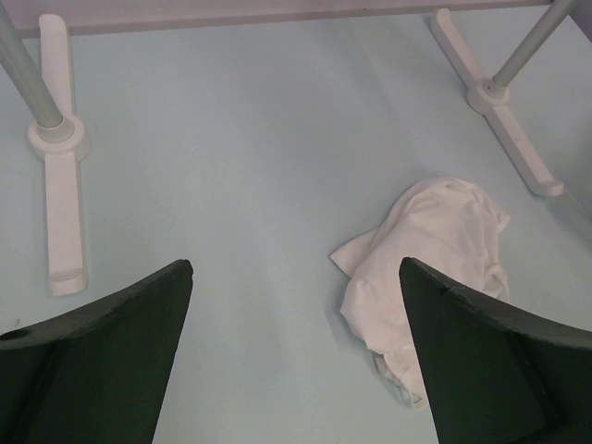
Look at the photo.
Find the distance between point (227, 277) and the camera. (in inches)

15.5in

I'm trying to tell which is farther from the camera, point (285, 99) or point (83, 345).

point (285, 99)

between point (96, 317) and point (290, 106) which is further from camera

point (290, 106)

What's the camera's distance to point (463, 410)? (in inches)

3.7in

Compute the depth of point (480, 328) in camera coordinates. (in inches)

3.3in

